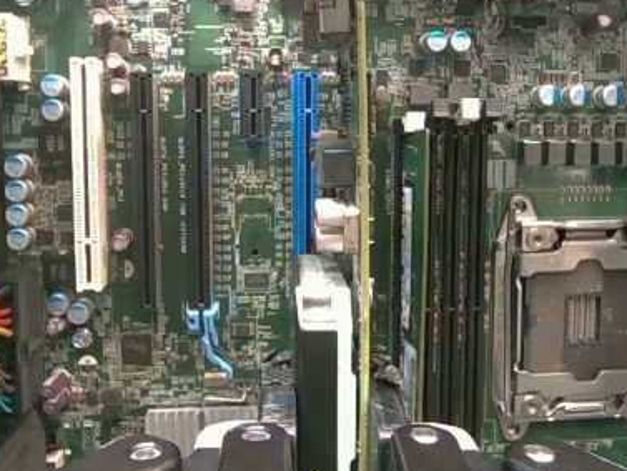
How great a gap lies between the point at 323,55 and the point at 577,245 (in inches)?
5.04

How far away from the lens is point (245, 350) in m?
0.265

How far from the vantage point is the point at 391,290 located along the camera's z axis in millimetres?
266

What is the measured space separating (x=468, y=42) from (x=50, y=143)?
0.163m

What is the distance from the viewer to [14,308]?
0.232 meters

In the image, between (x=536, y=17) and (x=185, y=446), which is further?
(x=185, y=446)

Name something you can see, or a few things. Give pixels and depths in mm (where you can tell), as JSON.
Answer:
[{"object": "motherboard", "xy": [232, 258], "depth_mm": 260}, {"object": "gpu", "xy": [328, 358]}, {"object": "open CPU socket", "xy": [579, 317], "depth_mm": 276}]

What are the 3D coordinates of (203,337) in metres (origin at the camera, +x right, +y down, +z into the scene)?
(-0.042, 0.038, 0.250)

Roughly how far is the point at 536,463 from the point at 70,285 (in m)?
0.197

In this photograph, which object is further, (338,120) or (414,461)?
(338,120)

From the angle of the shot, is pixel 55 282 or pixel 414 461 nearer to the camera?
pixel 414 461

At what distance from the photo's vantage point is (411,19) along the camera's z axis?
0.252 m

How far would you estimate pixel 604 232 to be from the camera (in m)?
0.269

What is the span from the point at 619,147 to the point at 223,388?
0.610 ft

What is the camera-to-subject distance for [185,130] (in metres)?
0.249

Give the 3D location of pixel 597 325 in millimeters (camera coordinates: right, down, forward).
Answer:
(118, 37, 278)

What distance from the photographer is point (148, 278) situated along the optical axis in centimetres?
25.6

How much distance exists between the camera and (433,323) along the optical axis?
270mm
